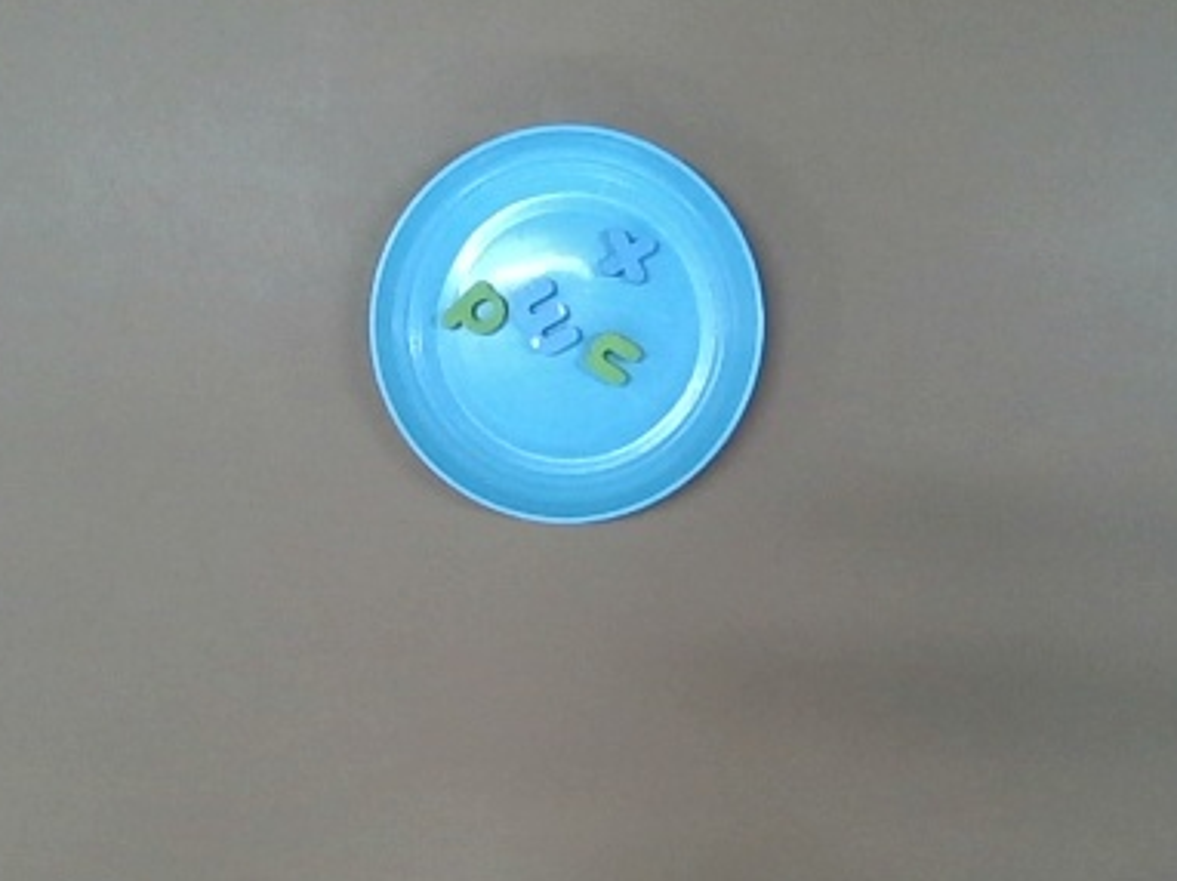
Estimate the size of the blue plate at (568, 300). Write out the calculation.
Real span: about 19.8 cm
Opposite edges: (566, 127), (566, 522)
Span in the image = 522 - 127 = 395 px
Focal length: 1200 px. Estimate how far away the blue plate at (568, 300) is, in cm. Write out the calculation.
Distance from the camera = focal length * real span / span in the image = 1200 * 19.8 / 395 = 60.2 cm
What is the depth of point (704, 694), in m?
0.650
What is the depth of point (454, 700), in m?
0.659
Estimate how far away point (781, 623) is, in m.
0.643
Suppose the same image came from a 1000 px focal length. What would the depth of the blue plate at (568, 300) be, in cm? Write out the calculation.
Distance from the camera = focal length * real span / span in the image = 1000 * 19.8 / 395 = 50.1 cm
